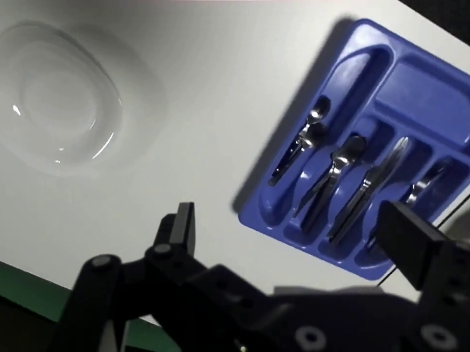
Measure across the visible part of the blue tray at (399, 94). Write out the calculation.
True size ≈ 33.2 cm
Edge pixels: (326, 260), (445, 63)
Size in pixels = √((445 − 326)² + (260 − 63)²) = 230 px
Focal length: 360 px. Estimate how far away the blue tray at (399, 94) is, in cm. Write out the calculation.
Distance from the camera = focal length × true size / size in pixels = 360 × 33.2 / 230 = 52.0 cm
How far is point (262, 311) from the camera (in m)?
0.084
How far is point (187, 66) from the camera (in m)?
0.506
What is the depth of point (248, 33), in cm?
48.1
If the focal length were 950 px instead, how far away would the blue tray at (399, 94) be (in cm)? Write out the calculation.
Distance from the camera = focal length × true size / size in pixels = 950 × 33.2 / 230 = 137.1 cm
